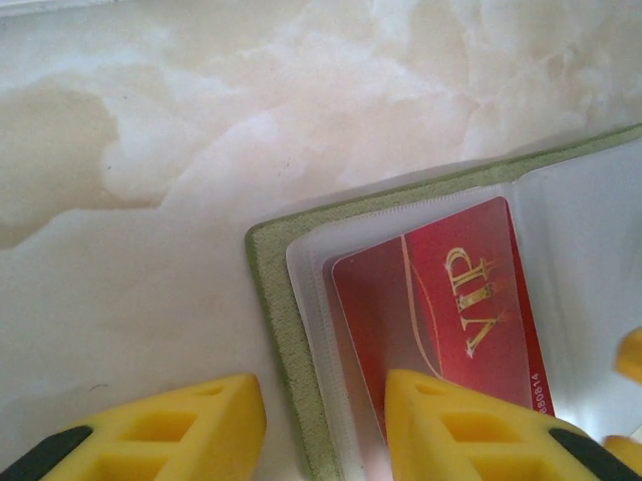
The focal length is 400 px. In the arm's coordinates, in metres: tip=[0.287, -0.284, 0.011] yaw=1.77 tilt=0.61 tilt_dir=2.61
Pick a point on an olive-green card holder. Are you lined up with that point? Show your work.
Olive-green card holder: at (269, 291)
Spot straight below the gripper: (317, 387)
Gap right in the image: about -0.012 m
Gap up in the image: about 0.023 m
Image right, in the arm's axes = (cos(yaw), sin(yaw)) = (cos(1.77), sin(1.77)) = (-0.198, 0.980)
Image up, in the arm's axes = (-sin(yaw), cos(yaw)) = (-0.980, -0.198)
Move = gap right * image right + gap up * image up = -0.012 * (-0.198, 0.980) + 0.023 * (-0.980, -0.198) = (-0.020, -0.016) m
New position = tip + move = (0.287, -0.284) + (-0.020, -0.016) = (0.267, -0.300) m
Length of the move = sqrt((-0.020)^2 + (-0.016)^2) = 0.026 m
Lined up (within 0.02 m)? 0.026 >= 0.02, so no
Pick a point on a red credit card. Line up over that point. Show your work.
Red credit card: at (441, 291)
Spot straight below the gripper: (317, 387)
Gap right in the image: about 0.031 m
Gap up in the image: about 0.022 m
Image right, in the arm's axes = (cos(yaw), sin(yaw)) = (cos(1.77), sin(1.77)) = (-0.198, 0.980)
Image up, in the arm's axes = (-sin(yaw), cos(yaw)) = (-0.980, -0.198)
Move = gap right * image right + gap up * image up = 0.031 * (-0.198, 0.980) + 0.022 * (-0.980, -0.198) = (-0.028, 0.026) m
New position = tip + move = (0.287, -0.284) + (-0.028, 0.026) = (0.259, -0.258) m
Length of the move = sqrt((-0.028)^2 + 0.026^2) = 0.038 m
Lined up before moving (within 0.02 m)? 0.038 >= 0.02, so no
